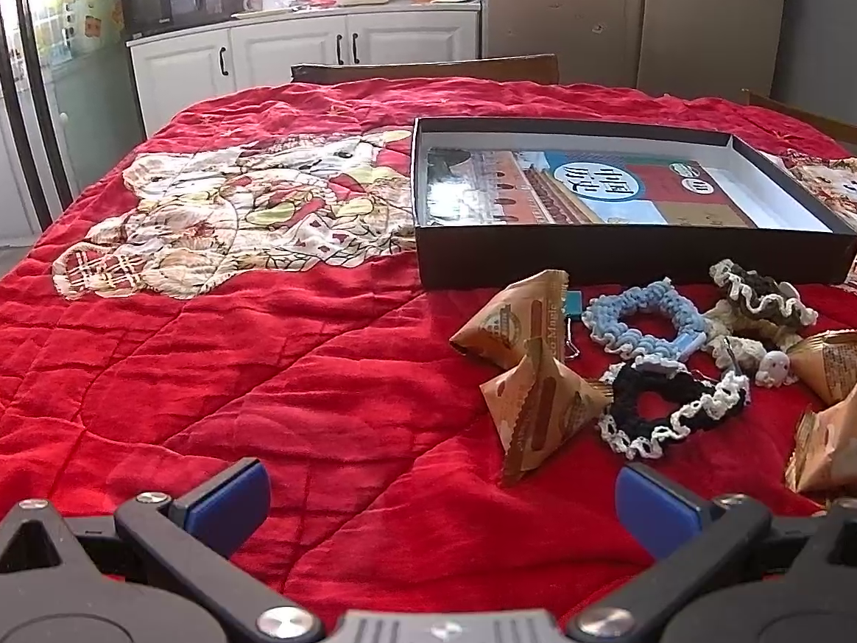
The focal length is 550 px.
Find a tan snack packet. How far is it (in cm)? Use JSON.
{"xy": [530, 308], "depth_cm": 25.6}
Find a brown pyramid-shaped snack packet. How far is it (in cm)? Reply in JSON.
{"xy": [829, 361], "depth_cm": 23.5}
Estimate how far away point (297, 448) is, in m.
0.228
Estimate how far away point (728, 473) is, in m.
0.210
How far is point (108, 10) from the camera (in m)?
1.633
